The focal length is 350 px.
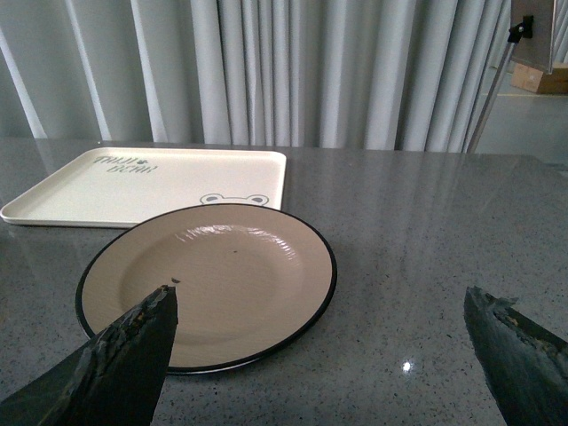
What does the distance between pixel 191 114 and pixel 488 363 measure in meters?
0.734

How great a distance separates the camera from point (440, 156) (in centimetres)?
69.6

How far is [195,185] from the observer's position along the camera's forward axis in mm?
562

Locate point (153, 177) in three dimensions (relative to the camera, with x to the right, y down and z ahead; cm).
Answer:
(-21.6, -6.5, 58.2)

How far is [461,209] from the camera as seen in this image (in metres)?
0.512

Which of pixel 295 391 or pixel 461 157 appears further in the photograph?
pixel 461 157

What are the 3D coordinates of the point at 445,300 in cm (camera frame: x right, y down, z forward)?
(15.9, 8.2, 34.6)

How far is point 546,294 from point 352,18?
0.513m

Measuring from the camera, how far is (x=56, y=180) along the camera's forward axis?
554 millimetres

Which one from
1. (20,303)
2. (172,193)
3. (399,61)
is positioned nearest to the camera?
(20,303)

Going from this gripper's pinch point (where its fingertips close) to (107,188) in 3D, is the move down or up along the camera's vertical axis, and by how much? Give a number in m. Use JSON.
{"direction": "up", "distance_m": 0.067}

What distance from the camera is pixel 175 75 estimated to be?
68.2 cm

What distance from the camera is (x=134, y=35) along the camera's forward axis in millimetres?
648

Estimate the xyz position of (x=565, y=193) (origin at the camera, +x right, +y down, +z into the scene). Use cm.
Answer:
(45.1, -3.7, 56.0)

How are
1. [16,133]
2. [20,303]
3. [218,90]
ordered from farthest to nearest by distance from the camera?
[16,133] > [218,90] > [20,303]

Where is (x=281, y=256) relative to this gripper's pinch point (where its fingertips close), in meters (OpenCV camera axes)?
(-0.010, 0.017, 0.260)

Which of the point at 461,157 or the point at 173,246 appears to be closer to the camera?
the point at 173,246

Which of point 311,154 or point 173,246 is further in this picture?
point 311,154

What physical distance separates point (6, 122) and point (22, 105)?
0.208 ft

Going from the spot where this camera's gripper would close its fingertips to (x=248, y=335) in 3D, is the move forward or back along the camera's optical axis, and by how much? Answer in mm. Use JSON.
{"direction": "forward", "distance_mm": 167}

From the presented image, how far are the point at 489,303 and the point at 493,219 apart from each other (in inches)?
18.16

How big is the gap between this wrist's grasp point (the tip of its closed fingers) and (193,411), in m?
0.198

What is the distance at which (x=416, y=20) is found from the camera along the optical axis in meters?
0.615

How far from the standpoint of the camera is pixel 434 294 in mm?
353

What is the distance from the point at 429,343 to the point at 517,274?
0.162 meters

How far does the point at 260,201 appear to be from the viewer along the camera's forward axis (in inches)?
20.47

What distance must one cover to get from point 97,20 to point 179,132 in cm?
23.9
